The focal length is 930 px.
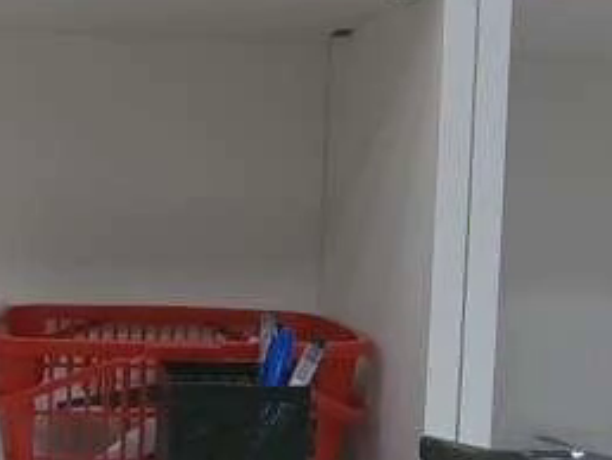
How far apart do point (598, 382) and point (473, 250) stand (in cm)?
34.1

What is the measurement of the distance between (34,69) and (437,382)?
385 mm

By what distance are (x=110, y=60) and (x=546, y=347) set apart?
0.42 meters

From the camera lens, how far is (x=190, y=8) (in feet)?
2.01

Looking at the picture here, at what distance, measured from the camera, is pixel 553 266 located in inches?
31.30

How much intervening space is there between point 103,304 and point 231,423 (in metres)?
0.28

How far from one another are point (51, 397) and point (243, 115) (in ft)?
0.96

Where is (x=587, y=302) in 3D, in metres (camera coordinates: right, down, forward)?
(0.226, 0.060, 0.803)

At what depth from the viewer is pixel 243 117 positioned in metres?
0.73

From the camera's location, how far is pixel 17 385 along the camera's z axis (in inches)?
20.91

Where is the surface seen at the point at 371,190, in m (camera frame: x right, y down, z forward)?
(0.041, -0.026, 0.631)

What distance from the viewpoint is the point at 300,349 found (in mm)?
525

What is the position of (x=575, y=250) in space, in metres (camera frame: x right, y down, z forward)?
(0.215, 0.017, 0.799)

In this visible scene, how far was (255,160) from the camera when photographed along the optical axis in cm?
73.5

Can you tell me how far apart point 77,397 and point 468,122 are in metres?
0.27

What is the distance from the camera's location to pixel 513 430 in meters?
0.79

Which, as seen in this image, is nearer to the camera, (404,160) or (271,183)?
(404,160)

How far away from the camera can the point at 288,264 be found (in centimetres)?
74.4

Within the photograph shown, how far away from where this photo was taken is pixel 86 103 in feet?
2.30
